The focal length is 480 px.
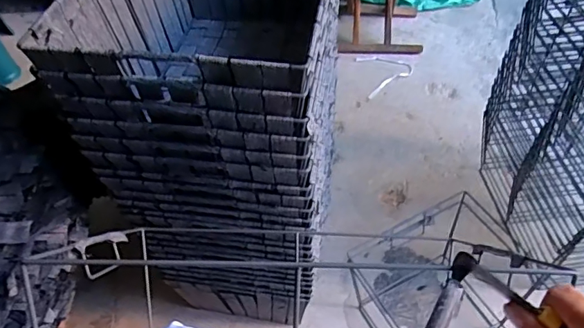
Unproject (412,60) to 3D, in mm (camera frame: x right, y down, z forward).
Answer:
(366, -313, 1447)

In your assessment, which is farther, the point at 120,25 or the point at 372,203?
the point at 372,203

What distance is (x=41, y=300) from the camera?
519mm

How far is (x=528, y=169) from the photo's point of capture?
896 millimetres

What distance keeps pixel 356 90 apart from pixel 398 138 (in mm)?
216

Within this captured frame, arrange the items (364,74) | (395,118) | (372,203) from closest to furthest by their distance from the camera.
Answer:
(372,203) → (395,118) → (364,74)

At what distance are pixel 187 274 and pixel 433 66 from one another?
3.313 feet

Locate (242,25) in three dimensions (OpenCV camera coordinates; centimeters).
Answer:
(-8.0, -22.4, 77.4)

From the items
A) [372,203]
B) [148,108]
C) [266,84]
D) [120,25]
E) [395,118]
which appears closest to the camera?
[266,84]

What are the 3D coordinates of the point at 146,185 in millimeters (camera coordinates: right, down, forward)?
(-172, 26, 564)

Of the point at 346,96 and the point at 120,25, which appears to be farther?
the point at 346,96

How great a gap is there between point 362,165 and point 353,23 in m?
0.532

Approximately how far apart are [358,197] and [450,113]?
1.240 ft

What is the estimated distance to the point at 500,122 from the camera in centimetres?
103.0

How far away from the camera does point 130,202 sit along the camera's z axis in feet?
1.972

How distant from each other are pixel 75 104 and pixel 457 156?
0.941 metres

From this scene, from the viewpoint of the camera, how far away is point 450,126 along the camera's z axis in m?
1.242

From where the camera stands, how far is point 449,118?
1260 mm

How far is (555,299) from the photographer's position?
286mm

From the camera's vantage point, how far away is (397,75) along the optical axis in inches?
55.02

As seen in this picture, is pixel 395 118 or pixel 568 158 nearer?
pixel 568 158

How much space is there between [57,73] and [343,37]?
44.79 inches

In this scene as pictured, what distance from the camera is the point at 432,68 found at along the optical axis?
1423mm
